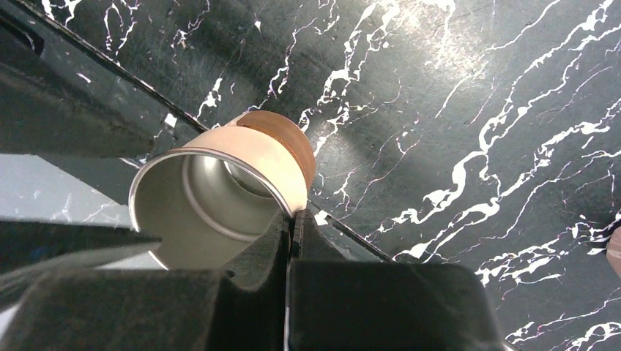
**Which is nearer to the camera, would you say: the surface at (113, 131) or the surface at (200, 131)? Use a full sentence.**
In this photo, of the surface at (113, 131) and the surface at (200, 131), the one closer to the camera is the surface at (113, 131).

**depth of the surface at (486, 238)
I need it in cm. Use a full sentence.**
The camera sees the surface at (486, 238) at a depth of 30.6cm.

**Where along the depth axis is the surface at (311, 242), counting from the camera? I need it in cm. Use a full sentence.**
The surface at (311, 242) sits 9.9cm from the camera.

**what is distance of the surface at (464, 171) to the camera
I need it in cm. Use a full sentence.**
The z-distance from the camera to the surface at (464, 171) is 27.8cm.

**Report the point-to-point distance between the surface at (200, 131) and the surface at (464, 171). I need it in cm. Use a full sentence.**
The straight-line distance between the surface at (200, 131) and the surface at (464, 171) is 23.8cm.

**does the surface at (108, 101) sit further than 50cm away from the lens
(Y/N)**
N

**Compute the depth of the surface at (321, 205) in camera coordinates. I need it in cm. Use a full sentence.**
From the look of it, the surface at (321, 205) is 30.4cm from the camera.

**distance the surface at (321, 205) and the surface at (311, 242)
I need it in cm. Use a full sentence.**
The distance of the surface at (321, 205) from the surface at (311, 242) is about 20.5cm.

